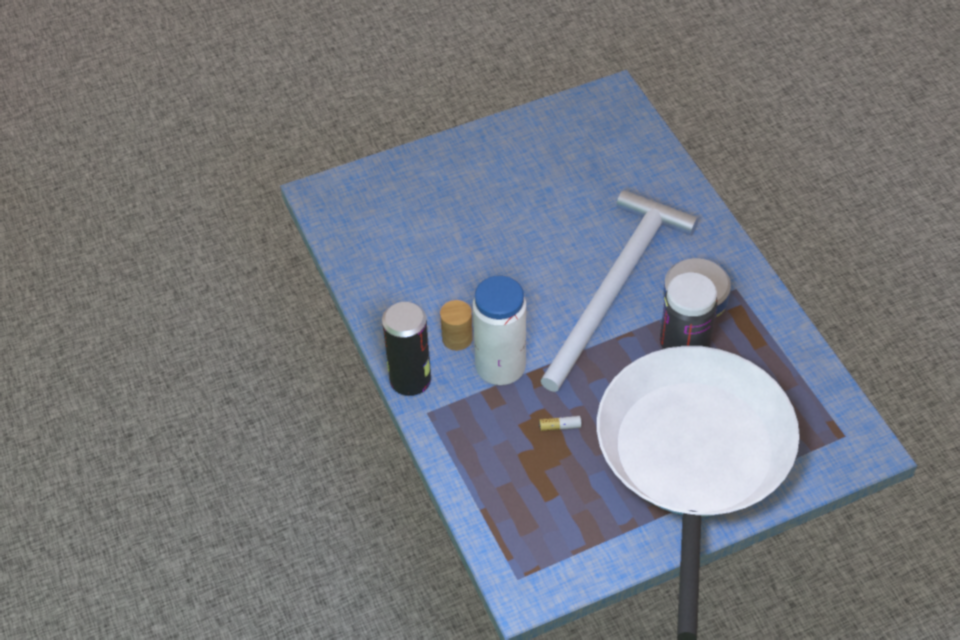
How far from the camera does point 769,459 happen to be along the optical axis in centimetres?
183.1

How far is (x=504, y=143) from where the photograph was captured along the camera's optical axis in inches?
85.28

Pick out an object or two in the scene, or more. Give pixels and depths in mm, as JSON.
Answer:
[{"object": "hammer", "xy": [616, 277], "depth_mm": 1980}, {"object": "battery", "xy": [560, 423], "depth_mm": 1858}]

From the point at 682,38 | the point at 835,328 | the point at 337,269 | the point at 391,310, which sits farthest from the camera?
the point at 682,38

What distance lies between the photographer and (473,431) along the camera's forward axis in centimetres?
187.0

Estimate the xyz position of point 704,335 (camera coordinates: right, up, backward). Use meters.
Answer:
(0.279, -0.019, -1.886)

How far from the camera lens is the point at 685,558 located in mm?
1695

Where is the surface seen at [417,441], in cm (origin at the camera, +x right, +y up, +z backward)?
(-7.7, -14.9, -186.3)

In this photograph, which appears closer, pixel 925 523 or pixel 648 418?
pixel 648 418

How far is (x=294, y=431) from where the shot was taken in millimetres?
2774

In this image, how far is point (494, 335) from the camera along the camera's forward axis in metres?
1.82

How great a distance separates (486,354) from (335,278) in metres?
0.28

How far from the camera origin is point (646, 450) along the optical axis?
1843 millimetres

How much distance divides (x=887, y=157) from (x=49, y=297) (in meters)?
1.73

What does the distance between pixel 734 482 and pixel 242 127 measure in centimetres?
175.7

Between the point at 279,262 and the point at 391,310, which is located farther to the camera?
the point at 279,262

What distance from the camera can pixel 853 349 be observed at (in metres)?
2.86

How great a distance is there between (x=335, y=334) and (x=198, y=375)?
269 millimetres
